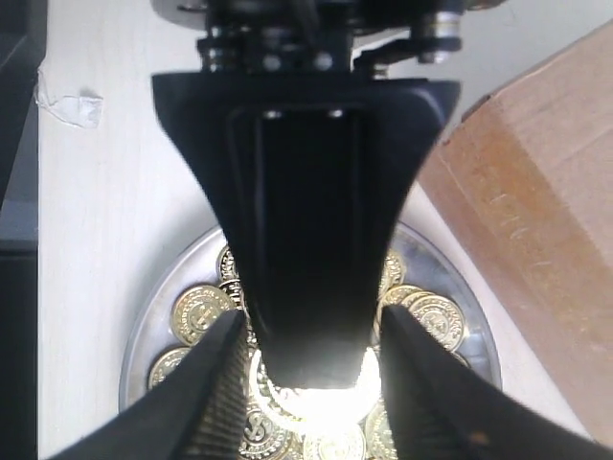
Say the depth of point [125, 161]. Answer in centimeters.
28.5 cm
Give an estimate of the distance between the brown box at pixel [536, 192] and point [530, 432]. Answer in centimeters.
15.0 cm
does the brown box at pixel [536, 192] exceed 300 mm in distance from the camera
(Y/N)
N
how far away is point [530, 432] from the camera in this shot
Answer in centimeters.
6.6 cm
